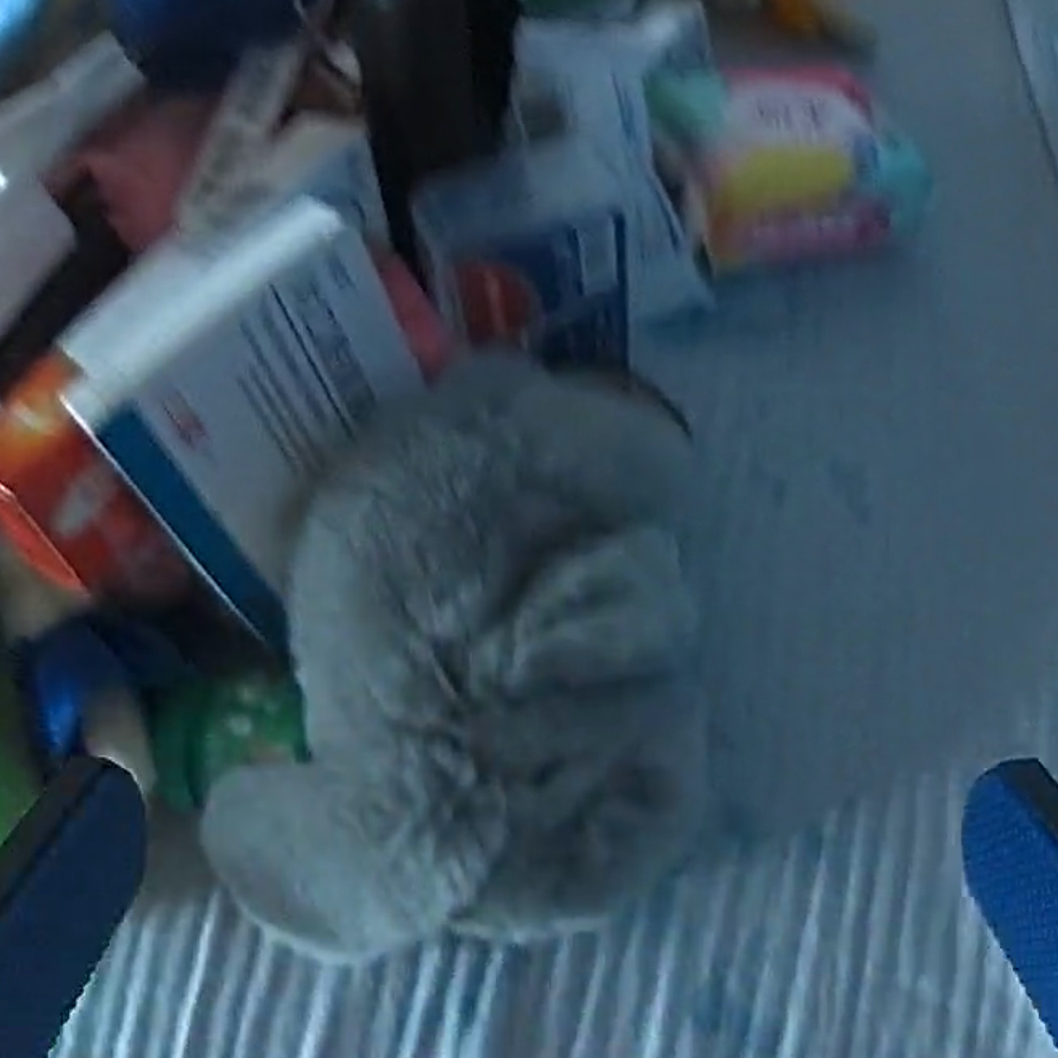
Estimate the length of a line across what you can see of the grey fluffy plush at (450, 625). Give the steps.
Actual size: about 11.8 cm
Endpoints: (444, 370), (459, 934)
Size in the image = sqrt((459 - 444)^2 + (934 - 370)^2) = 564 px
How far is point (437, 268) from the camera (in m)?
0.241
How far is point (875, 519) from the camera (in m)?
0.275
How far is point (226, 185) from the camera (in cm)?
22.4
